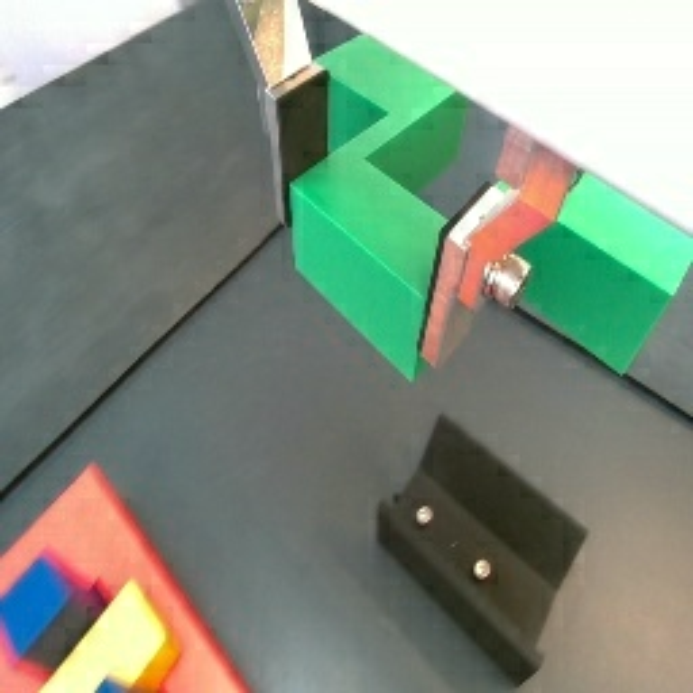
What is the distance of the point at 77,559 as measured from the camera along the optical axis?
287mm

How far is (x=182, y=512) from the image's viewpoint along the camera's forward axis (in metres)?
0.356

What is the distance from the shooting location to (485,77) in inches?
2.86

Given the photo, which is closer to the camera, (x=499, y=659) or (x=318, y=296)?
(x=499, y=659)

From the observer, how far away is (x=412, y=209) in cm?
15.0

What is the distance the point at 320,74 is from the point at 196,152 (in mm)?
367

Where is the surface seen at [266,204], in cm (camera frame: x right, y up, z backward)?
(-8.7, 13.2, -51.3)

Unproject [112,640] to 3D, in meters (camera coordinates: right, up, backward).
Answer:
(-0.127, -0.122, -0.235)

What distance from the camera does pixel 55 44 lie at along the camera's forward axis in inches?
22.35

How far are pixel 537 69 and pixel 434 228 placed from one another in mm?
79

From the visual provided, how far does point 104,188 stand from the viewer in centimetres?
41.9

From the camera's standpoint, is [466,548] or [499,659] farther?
[466,548]

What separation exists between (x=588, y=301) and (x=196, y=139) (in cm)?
43.3

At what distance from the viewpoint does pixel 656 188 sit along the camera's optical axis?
6.2 cm

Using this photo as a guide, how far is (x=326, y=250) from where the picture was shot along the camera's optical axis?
156mm

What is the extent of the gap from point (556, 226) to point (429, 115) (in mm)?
69

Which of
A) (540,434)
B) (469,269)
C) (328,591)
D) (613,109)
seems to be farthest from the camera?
(540,434)

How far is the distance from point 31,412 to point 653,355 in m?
0.562

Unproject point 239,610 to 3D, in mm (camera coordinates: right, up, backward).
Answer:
(-74, -147, -316)

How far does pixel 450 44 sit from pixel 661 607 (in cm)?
35.4

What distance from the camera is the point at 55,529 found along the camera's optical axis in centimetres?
29.8

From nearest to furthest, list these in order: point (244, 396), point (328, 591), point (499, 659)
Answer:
point (499, 659) → point (328, 591) → point (244, 396)
